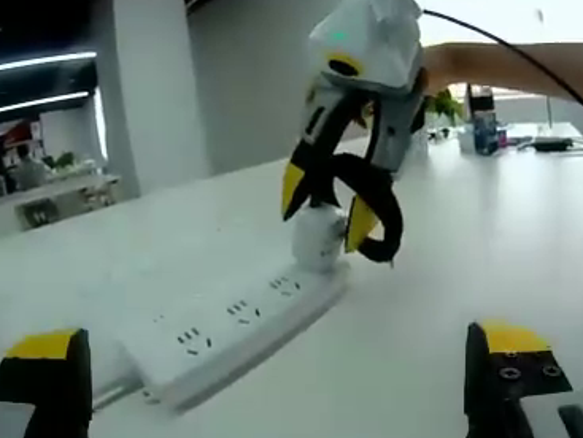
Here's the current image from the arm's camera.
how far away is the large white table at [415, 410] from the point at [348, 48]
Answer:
8.9 inches
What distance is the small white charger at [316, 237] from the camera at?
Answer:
10.9 inches
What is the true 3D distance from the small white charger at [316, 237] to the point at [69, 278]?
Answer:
14.4 inches
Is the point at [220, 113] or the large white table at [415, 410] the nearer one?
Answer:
The large white table at [415, 410]
